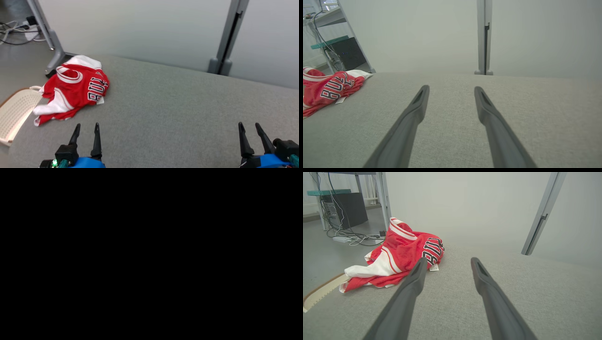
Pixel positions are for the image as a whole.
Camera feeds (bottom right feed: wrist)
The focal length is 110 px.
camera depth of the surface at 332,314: 0.209 m.
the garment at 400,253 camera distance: 0.275 m.
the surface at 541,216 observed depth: 0.636 m.
